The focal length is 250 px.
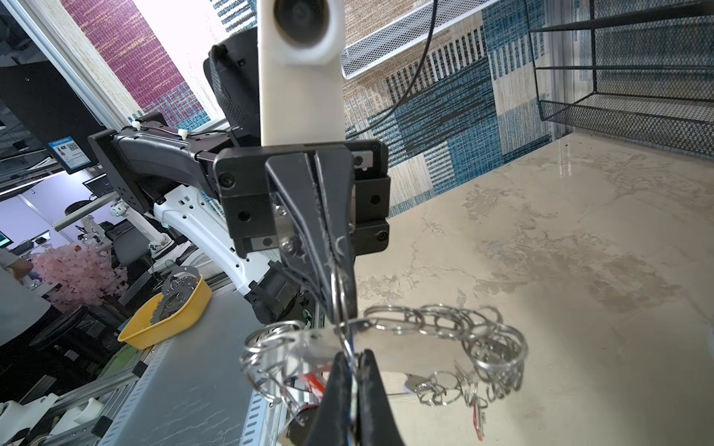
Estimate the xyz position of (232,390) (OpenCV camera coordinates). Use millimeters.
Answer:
(-227, 303, 474)

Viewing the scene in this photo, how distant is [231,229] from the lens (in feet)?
0.483

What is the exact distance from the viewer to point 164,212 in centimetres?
38.8

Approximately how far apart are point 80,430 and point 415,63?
42.62 inches

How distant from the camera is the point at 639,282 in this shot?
31.9 cm

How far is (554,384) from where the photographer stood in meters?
0.280

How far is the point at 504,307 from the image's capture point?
371 millimetres

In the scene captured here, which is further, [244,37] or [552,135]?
[552,135]

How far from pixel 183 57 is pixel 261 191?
63.8 centimetres

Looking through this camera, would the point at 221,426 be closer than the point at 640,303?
No

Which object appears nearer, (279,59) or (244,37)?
(279,59)

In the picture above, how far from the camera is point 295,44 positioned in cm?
10.5

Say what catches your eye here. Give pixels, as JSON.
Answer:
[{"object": "keyring", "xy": [386, 348]}]

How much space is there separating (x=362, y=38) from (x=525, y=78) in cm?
42.3

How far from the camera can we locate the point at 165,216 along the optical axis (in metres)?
0.390

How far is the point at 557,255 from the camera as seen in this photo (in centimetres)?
39.6

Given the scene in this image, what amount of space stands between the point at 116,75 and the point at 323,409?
2.698 feet

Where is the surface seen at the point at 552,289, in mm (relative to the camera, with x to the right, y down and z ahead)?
(287, 94, 361)
